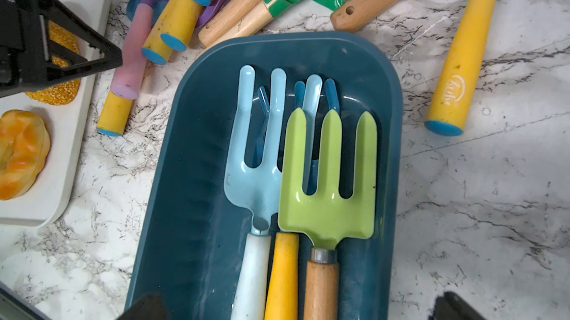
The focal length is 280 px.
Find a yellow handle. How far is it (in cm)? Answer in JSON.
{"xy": [451, 101], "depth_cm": 19.2}
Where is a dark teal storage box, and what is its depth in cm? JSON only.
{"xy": [195, 228], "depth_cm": 23.6}
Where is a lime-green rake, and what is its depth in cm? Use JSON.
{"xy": [327, 216], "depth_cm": 20.8}
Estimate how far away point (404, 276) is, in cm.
20.1
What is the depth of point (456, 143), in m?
0.209
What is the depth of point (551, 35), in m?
0.205
